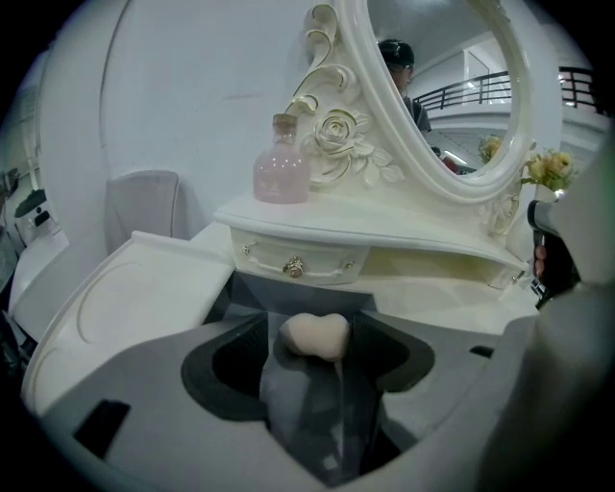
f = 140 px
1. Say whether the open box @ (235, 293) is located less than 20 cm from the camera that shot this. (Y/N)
Y
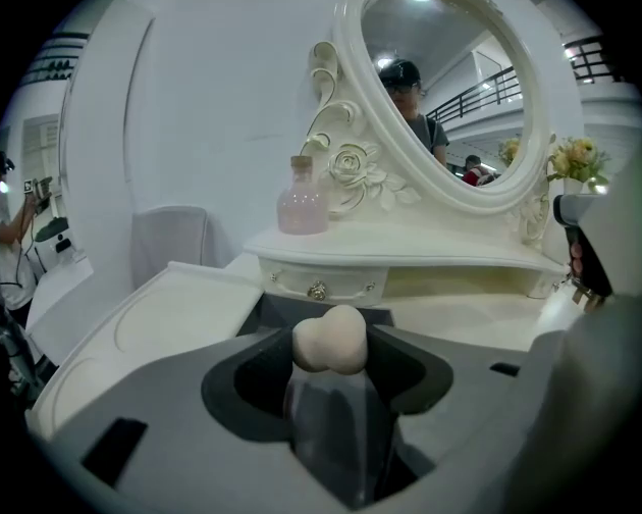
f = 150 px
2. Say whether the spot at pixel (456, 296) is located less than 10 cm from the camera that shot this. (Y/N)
N
